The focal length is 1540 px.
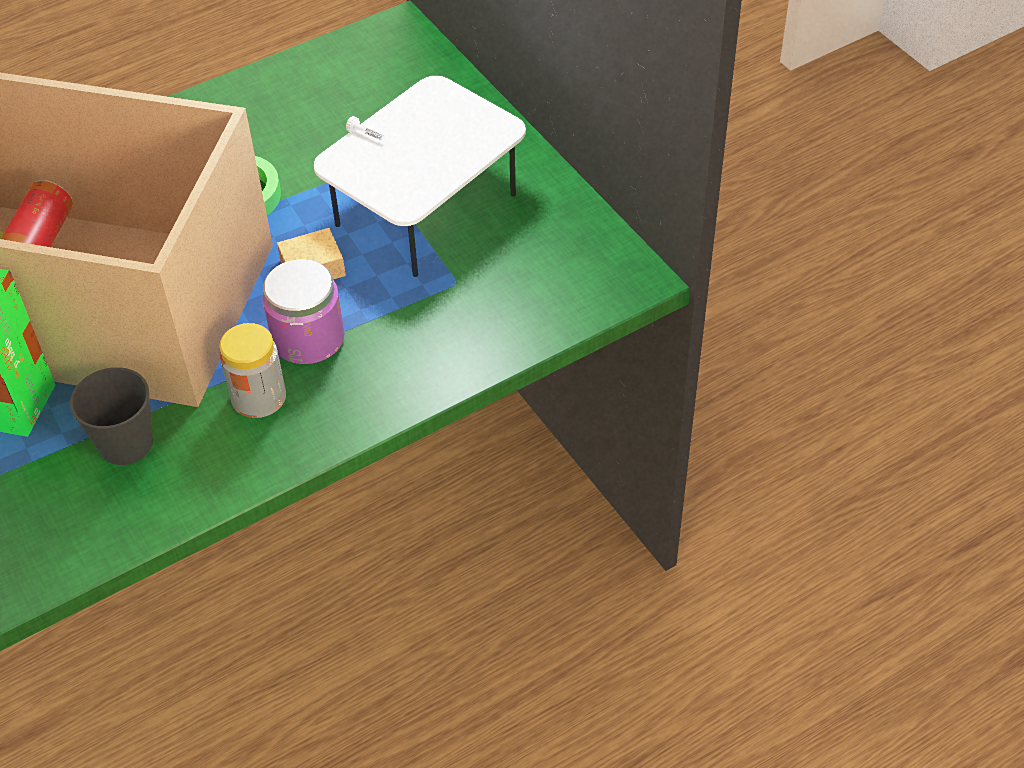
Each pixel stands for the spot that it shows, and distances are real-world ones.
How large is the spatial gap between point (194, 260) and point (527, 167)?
0.51 meters

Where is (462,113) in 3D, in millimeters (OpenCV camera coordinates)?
(-61, -331, 1879)

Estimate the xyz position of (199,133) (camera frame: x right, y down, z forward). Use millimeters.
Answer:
(-357, -287, 1756)

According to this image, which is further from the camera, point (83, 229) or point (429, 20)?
point (429, 20)

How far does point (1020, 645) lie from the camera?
7.263ft

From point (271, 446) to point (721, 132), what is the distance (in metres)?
0.60

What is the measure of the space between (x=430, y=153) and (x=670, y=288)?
32.9 cm

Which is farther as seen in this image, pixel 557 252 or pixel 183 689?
pixel 183 689

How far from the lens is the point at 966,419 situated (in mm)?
2475

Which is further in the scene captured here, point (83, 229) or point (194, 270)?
point (83, 229)

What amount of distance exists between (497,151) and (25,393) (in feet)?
2.00

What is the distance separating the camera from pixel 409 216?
1767mm

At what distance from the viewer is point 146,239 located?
190.0cm

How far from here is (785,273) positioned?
8.813ft

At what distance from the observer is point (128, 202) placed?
6.160 ft

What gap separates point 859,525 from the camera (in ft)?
7.71

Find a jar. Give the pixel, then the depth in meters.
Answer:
(303,311), 1.700 meters

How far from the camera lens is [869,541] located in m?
2.33
